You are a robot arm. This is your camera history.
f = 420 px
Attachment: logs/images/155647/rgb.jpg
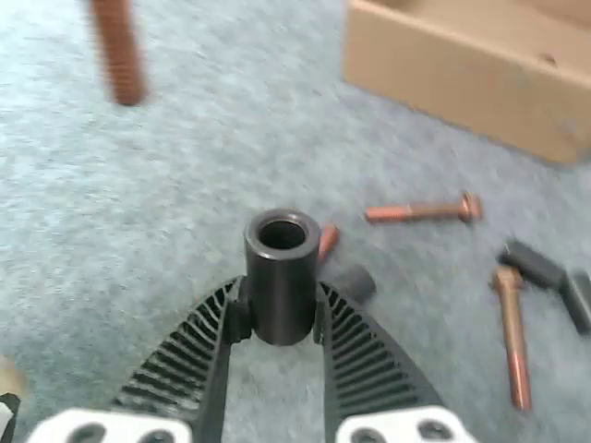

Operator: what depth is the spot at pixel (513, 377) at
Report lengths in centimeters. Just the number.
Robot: 23
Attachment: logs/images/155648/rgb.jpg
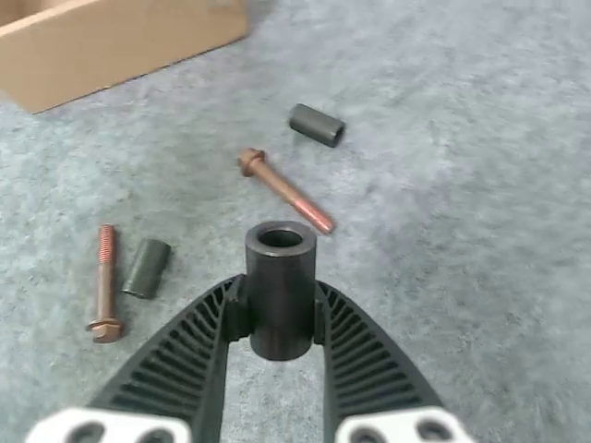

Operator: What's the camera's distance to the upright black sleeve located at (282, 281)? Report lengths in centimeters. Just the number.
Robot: 11
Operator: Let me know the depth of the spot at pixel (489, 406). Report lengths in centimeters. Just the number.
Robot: 20
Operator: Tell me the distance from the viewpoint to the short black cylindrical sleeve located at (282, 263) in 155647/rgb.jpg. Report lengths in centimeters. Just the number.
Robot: 10
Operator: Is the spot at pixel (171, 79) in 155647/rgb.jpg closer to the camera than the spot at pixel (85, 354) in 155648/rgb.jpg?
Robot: no
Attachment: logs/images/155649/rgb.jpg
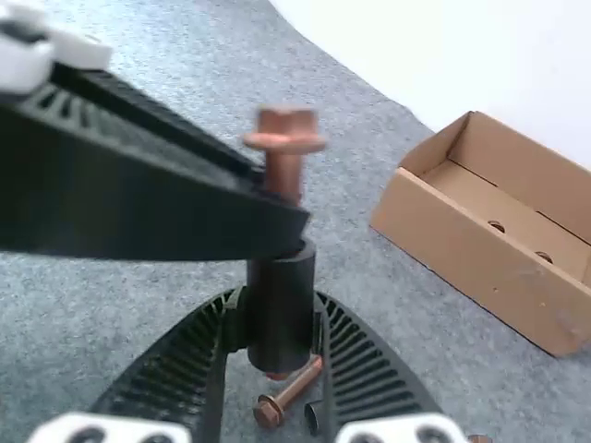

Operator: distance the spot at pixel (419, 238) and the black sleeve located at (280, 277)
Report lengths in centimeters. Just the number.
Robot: 26
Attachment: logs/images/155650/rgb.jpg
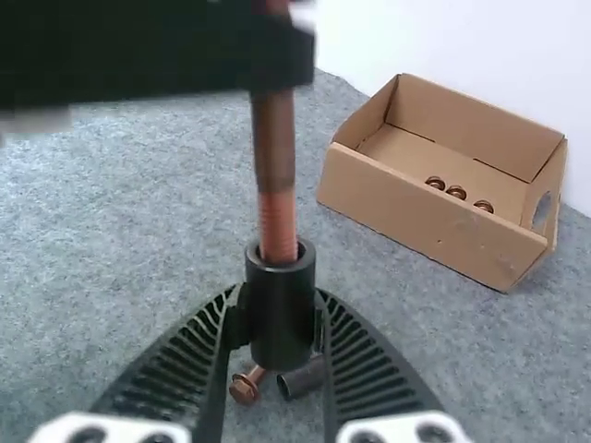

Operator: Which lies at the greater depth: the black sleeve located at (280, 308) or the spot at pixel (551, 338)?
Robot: spot at pixel (551, 338)
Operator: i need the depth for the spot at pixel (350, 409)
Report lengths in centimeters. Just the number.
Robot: 8
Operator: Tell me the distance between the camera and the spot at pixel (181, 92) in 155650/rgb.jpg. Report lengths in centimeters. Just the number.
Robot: 8
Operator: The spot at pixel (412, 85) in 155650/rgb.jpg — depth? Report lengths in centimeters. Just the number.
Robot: 48
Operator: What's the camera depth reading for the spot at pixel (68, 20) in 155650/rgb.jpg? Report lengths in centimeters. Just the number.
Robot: 6
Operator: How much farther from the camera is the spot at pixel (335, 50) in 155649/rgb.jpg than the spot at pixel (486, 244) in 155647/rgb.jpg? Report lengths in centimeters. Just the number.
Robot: 36
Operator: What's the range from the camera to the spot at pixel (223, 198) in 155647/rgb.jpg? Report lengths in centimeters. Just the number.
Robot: 29
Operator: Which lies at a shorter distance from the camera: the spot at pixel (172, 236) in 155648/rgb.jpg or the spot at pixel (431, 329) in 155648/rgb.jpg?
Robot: spot at pixel (431, 329) in 155648/rgb.jpg
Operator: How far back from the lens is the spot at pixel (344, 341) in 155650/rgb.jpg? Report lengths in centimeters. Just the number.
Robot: 10
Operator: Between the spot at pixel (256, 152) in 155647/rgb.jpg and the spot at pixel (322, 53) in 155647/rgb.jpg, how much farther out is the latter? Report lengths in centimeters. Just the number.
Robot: 6
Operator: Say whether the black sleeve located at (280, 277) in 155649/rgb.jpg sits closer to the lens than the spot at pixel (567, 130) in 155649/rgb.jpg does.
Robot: yes
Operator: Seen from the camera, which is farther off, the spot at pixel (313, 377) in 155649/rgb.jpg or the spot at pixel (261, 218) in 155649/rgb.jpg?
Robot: spot at pixel (313, 377) in 155649/rgb.jpg
